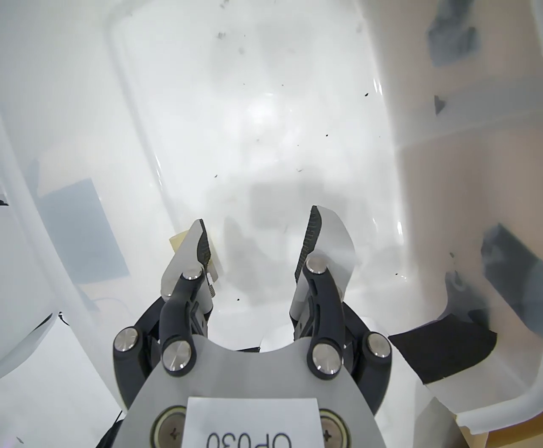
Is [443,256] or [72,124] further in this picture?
[72,124]

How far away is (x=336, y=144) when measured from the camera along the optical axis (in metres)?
0.14

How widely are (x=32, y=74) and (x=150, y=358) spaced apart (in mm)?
273

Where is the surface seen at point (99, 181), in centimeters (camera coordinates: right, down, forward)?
(-14.1, -3.5, 18.9)

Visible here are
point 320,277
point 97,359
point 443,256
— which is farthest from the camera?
point 97,359

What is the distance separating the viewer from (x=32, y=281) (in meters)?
0.23

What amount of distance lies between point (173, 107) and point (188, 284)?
13.9cm

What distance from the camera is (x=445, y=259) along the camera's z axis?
14.0 cm

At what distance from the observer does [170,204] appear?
7.01 inches

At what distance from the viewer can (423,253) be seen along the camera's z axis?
0.467 ft

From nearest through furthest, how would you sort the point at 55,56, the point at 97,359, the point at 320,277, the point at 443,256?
the point at 320,277 < the point at 443,256 < the point at 55,56 < the point at 97,359

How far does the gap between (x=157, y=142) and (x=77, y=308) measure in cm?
22.5

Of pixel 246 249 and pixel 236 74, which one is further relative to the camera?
pixel 246 249

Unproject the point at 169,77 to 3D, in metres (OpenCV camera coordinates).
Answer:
(-0.063, -0.107, 0.151)

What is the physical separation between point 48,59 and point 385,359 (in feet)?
1.02

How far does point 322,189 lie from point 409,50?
10.3 centimetres

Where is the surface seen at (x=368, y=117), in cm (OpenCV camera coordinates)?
(7.7, -6.8, 12.9)

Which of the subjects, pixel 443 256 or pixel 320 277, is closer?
pixel 320 277

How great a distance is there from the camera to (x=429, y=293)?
0.15 metres

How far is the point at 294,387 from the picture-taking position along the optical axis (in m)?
0.05

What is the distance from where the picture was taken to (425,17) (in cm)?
10.7

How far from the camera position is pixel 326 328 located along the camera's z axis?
0.207 feet

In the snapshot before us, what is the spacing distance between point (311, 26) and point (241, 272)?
0.616 ft
